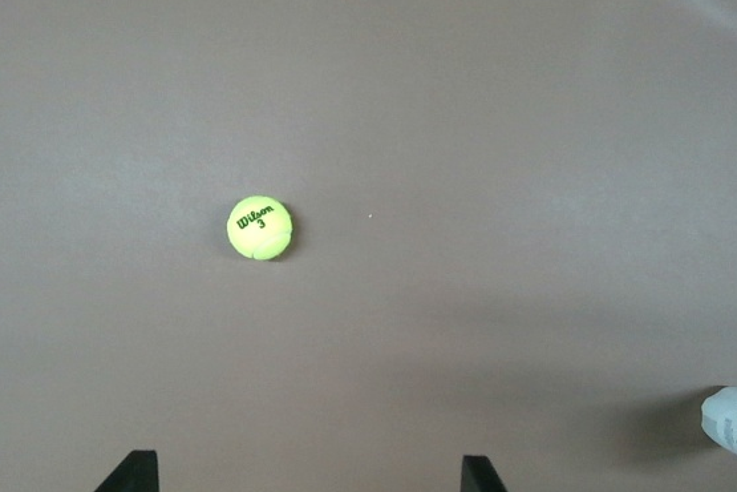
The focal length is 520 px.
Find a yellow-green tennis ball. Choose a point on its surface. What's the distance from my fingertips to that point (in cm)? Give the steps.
Where the fingertips would meet: pixel (310, 483), depth ~ 16.4 cm
Yellow-green tennis ball: pixel (260, 220), depth ~ 53.0 cm
Ahead = object depth - fingertip depth = 53.0 - 16.4 = 36.6 cm
Right of the fingertips ~ -7.4 cm
Down from the fingertips ~ -13.3 cm
Straight-line distance = sqrt(ahead**2 + right**2 + down**2) = sqrt(36.6**2 + (-7.4)**2 + (-13.3)**2) = 39.6 cm
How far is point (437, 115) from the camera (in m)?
0.579
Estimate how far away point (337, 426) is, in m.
0.613
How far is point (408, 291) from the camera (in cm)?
59.8
